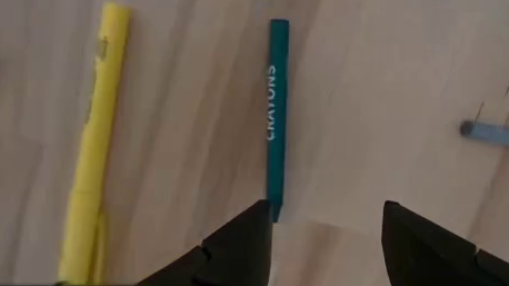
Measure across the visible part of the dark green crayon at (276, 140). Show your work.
True size ≈ 8.8 cm
Endpoints: (274, 222), (279, 19)
Size in pixels = sqrt((279 - 274)^2 + (222 - 19)^2) = 203 px
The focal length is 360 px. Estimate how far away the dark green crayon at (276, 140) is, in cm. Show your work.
Distance from the camera = focal length * true size / size in pixels = 360 * 8.8 / 203 = 15.6 cm
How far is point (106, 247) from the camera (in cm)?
16.0
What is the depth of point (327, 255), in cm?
17.9
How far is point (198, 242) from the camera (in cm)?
16.6
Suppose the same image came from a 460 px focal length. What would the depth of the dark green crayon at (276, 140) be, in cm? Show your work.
Distance from the camera = focal length * true size / size in pixels = 460 * 8.8 / 203 = 19.9 cm
